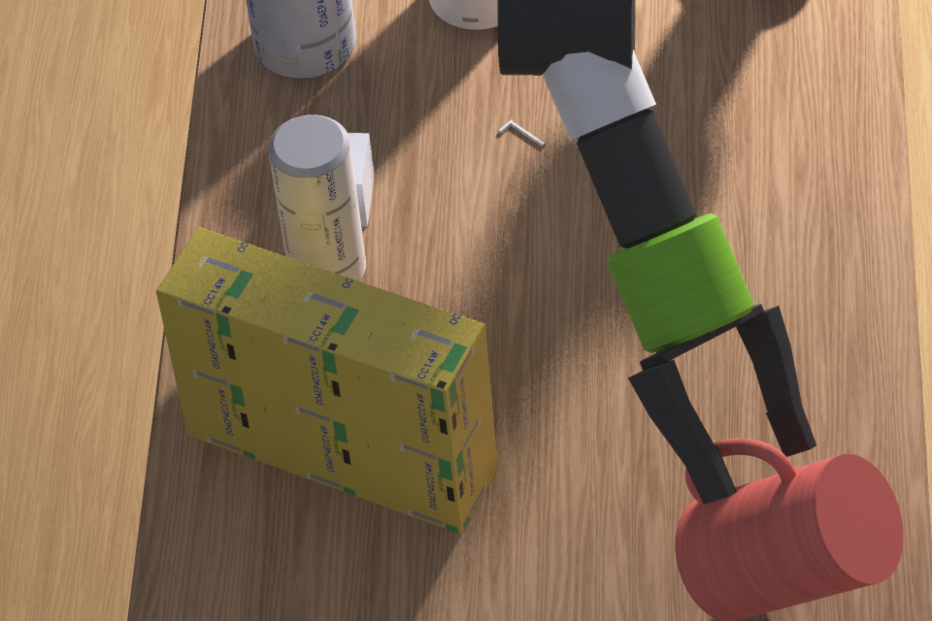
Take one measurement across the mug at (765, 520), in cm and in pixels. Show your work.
Real span ≈ 13.5 cm
Opposite edges: (675, 545), (890, 487)
Apparent span = √((890 - 675)² + (545 - 487)²) = 223 px
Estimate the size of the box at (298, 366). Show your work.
Real span ≈ 22.3 cm
Opposite edges: (161, 316), (494, 437)
Apparent span = √((494 - 161)² + (437 - 316)²) = 354 px
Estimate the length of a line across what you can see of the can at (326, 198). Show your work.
Real span ≈ 5.2 cm
Opposite edges: (277, 205), (356, 194)
Apparent span = √((356 - 277)² + (205 - 194)²) = 80 px
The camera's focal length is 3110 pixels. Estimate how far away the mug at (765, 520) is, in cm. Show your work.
Depth = focal length × real span / apparent span = 3110 × 13.5 / 223 = 188.3 cm
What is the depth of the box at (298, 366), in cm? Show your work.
Depth = focal length × real span / apparent span = 3110 × 22.3 / 354 = 195.9 cm
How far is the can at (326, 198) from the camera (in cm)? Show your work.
Depth = focal length × real span / apparent span = 3110 × 5.2 / 80 = 202.2 cm
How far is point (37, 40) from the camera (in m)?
3.16
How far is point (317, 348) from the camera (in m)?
1.88
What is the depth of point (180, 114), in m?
3.09
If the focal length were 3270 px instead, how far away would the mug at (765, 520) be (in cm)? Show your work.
Depth = focal length × real span / apparent span = 3270 × 13.5 / 223 = 198.0 cm
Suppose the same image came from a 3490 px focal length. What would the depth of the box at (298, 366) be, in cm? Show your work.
Depth = focal length × real span / apparent span = 3490 × 22.3 / 354 = 219.9 cm
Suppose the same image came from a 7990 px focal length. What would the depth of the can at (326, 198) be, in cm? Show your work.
Depth = focal length × real span / apparent span = 7990 × 5.2 / 80 = 519.4 cm
